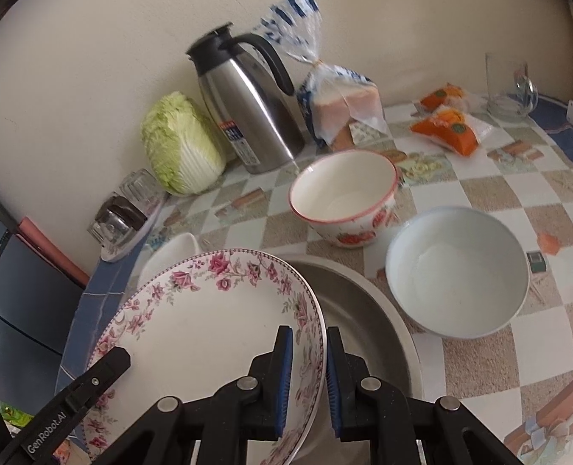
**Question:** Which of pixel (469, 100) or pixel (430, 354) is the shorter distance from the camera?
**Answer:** pixel (430, 354)

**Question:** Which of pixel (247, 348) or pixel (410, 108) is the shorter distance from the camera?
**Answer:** pixel (247, 348)

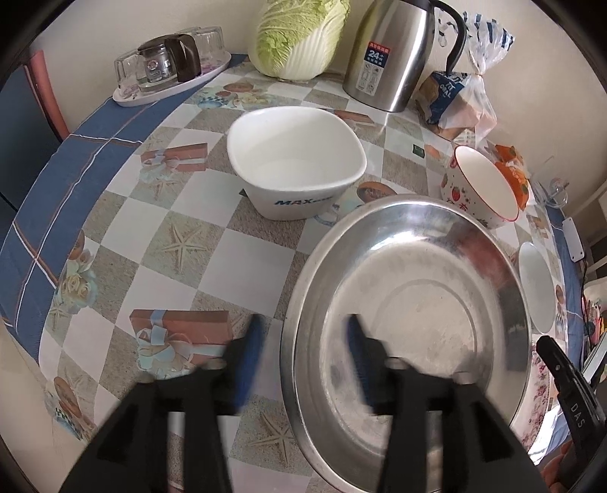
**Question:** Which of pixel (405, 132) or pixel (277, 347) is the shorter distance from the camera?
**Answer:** pixel (277, 347)

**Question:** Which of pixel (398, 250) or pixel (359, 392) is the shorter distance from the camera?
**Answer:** pixel (359, 392)

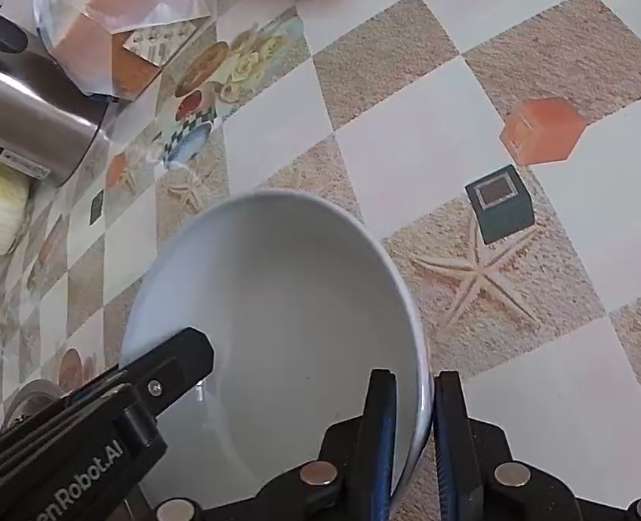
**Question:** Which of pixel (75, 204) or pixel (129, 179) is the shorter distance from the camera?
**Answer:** pixel (129, 179)

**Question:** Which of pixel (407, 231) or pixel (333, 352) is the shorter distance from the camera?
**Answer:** pixel (333, 352)

